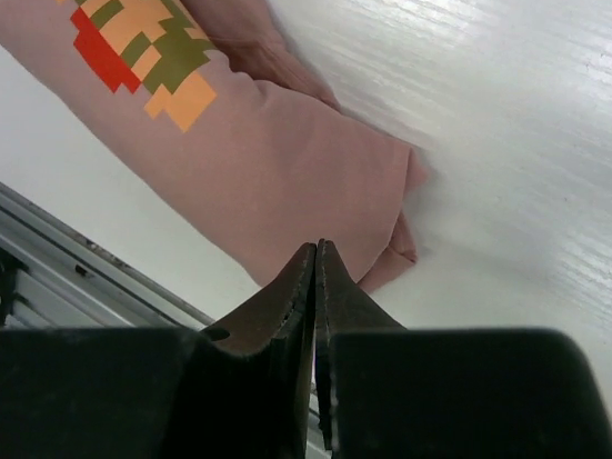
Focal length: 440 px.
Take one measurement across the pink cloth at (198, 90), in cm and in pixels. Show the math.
Actual size ~ 9.7 cm
Edges: (127, 166), (270, 16)
Apparent size = sqrt((270 - 127)**2 + (166 - 16)**2) = 207 px
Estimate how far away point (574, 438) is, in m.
0.03
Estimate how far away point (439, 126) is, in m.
0.20
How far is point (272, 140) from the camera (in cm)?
17.1
